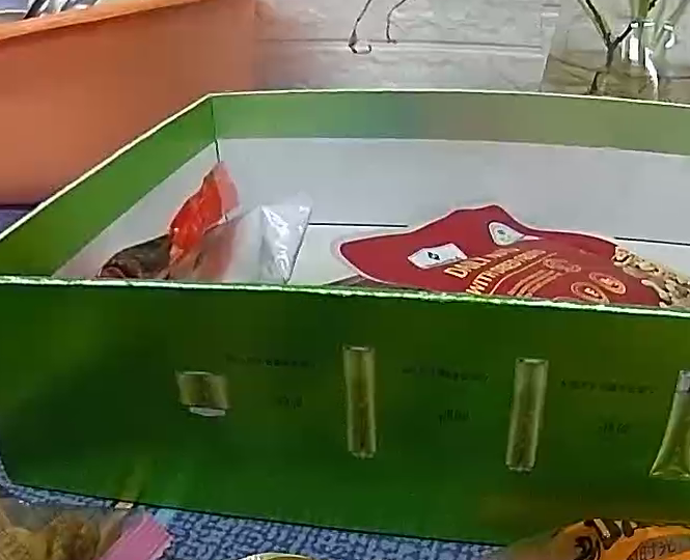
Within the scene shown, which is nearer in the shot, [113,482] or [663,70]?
[113,482]

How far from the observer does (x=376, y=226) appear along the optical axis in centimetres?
37.2

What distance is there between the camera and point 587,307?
0.489 feet

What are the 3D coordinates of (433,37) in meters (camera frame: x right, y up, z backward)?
(0.069, 0.188, -0.577)

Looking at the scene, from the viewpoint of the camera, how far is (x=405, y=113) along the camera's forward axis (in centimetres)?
34.7

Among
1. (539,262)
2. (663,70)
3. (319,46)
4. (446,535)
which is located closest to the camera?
(446,535)

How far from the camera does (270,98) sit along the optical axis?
35.6 centimetres

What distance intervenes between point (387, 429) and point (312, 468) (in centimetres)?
2.3

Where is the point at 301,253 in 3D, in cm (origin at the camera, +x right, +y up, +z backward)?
(-2.0, 1.2, -35.4)

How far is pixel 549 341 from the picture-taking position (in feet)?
0.505

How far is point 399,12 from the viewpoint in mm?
577

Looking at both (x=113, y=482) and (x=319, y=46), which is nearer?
(x=113, y=482)

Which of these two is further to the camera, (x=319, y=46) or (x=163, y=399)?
(x=319, y=46)

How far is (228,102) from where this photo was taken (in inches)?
14.17

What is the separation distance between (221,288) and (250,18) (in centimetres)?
39.9

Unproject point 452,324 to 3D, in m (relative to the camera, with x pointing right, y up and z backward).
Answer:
(0.022, -0.009, -0.157)

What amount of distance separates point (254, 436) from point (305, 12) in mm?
490

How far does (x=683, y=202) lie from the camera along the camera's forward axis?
1.099 ft

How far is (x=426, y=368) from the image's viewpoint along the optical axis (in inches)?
6.41

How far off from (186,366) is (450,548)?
0.259 ft

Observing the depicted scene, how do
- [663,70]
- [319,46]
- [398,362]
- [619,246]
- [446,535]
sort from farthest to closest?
[319,46] > [663,70] > [619,246] > [446,535] > [398,362]

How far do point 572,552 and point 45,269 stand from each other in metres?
0.173
